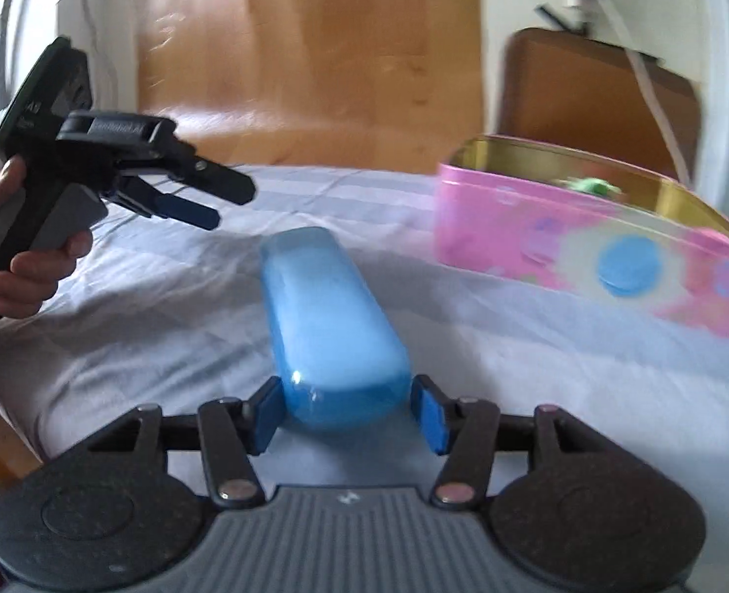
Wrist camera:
Q: What's the camera's distance to the brown chair? Round it.
A: It's 43cm away.
Q: How much distance separates the camera from point x=479, y=43? Round it.
A: Its depth is about 46cm.
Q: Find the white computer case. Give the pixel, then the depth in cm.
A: I can't see the white computer case here.
Q: how far away is point x=314, y=0 from point x=469, y=130
Round it.
A: 36cm
Q: Point to a striped sheet, then give the depth in cm.
A: x=157, y=317, 21cm
Q: What distance is the long blue soft case from the camera at? Round it.
A: Approximately 14cm.
Q: Does the photo show a pink biscuit tin? Write 1 for yes and 0 for no.
A: 1
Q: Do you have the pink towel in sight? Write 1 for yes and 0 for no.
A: 0
